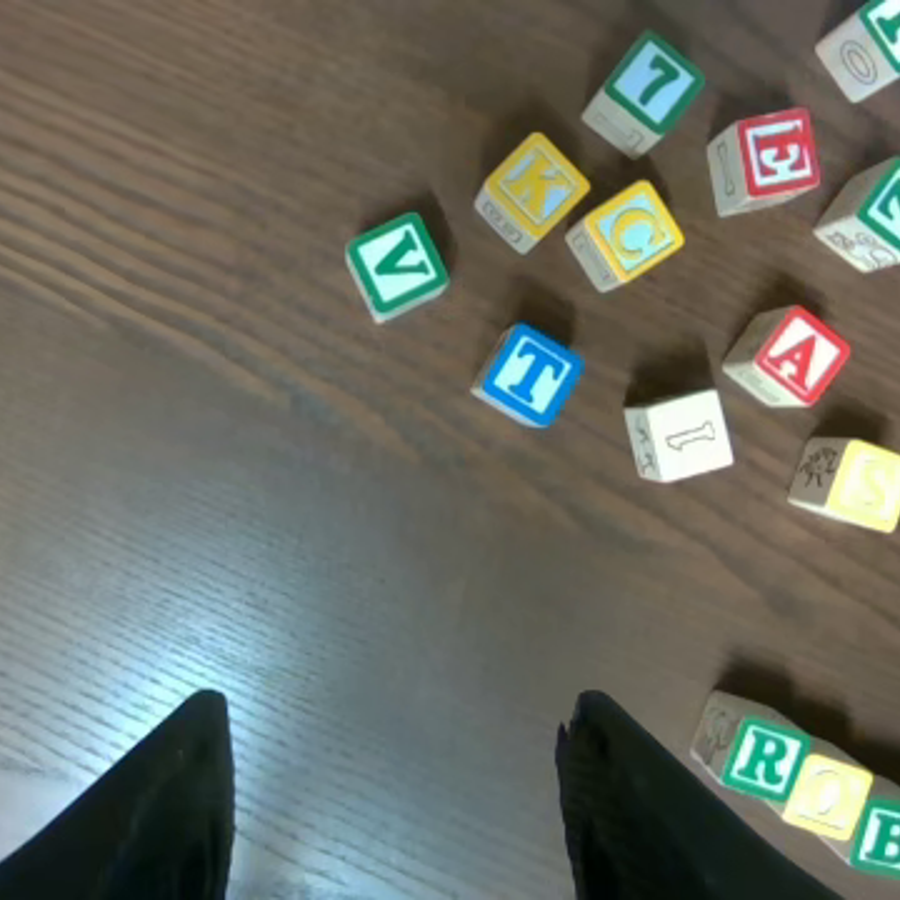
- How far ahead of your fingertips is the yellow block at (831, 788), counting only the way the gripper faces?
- 0.159 m
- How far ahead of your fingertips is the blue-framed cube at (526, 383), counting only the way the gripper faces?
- 0.217 m
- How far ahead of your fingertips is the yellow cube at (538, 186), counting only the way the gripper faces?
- 0.246 m
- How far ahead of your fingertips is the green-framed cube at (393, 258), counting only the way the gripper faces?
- 0.234 m
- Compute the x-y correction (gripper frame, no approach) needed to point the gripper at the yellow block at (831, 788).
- Right: 0.176 m, down: 0.190 m
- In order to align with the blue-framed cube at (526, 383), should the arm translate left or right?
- Right
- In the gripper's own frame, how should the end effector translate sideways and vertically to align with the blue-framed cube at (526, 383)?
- Right: 0.051 m, down: 0.040 m
